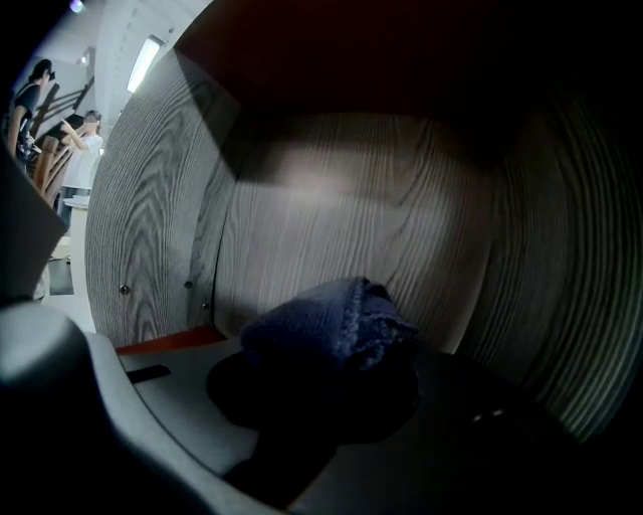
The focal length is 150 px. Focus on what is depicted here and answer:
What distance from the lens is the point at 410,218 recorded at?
9.9 cm

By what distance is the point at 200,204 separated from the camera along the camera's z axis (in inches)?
4.99

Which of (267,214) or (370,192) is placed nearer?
(370,192)

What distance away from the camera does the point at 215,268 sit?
0.542 feet

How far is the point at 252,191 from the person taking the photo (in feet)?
0.489

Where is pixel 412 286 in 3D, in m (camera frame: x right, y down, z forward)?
(0.067, 0.024, 0.098)

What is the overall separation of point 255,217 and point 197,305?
12.6 centimetres

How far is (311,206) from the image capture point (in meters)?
0.127

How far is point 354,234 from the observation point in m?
0.114

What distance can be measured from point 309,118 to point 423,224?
0.151 metres

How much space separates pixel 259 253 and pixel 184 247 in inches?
3.11

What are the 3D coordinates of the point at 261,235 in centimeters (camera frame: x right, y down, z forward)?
(-5.7, -1.7, 14.4)

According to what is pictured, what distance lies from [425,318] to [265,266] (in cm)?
14.3

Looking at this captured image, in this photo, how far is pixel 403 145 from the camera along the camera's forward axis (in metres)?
0.099

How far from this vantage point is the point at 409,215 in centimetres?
10.0

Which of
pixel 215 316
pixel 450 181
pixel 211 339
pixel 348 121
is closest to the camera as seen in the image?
pixel 450 181

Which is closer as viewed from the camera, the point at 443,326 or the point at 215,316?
the point at 443,326
